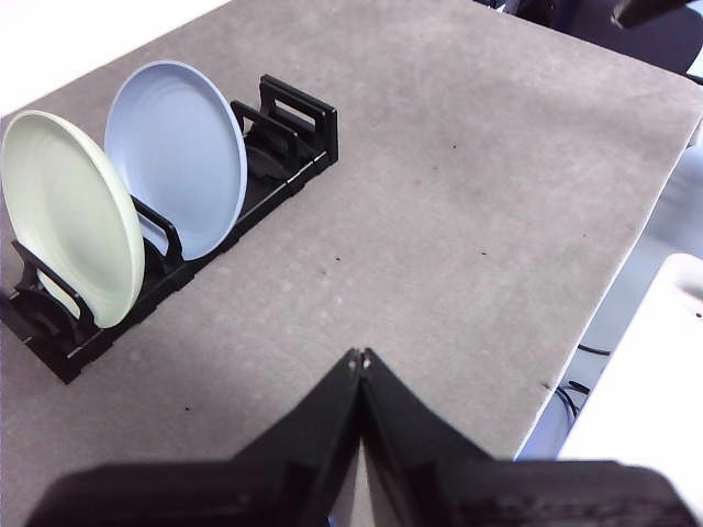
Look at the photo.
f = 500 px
depth check: the point at (338, 405) vs the point at (519, 314), which is farther

The point at (519, 314)

Can you measure the point at (338, 405) to the point at (345, 349)?

About 39.5 cm

How much more remote from the camera is the point at (345, 349) than the point at (381, 391)?

About 38.5 cm

Where along the depth axis is the point at (130, 214), counting from the camera?

About 40.4 cm

